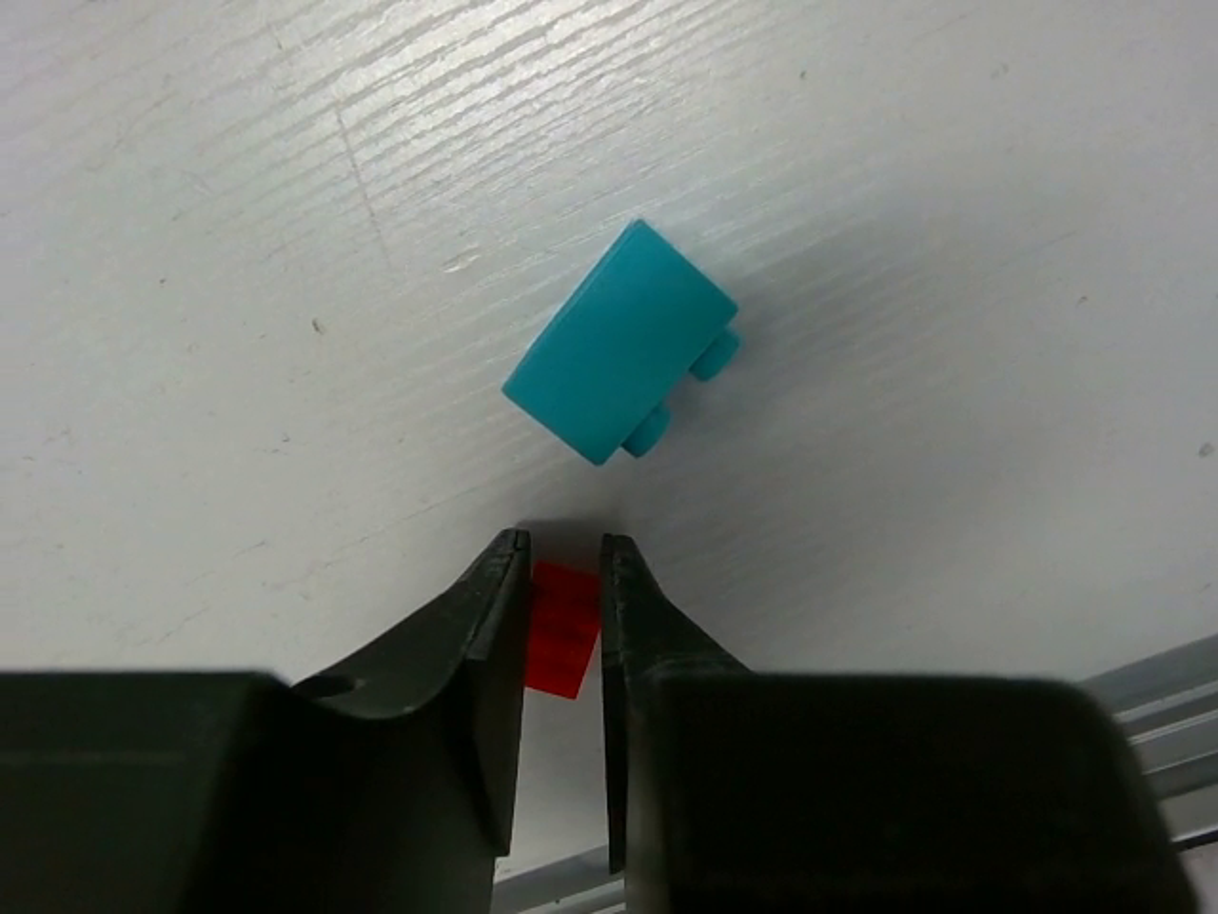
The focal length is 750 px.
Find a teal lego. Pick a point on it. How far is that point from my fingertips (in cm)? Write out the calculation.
Where the fingertips would meet: at (567, 548), depth ≈ 14.9 cm
Teal lego: at (644, 322), depth ≈ 10.6 cm
Forward = object depth − fingertip depth = 10.6 − 14.9 = -4.3 cm
Right of the fingertips ≈ 1.2 cm
Down from the fingertips ≈ -3.7 cm
Total distance = √(forward² + right² + down²) = √((-4.3)² + 1.2² + (-3.7)²) = 5.8 cm
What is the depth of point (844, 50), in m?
0.12
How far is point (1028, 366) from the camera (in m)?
0.14
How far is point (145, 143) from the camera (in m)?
0.13
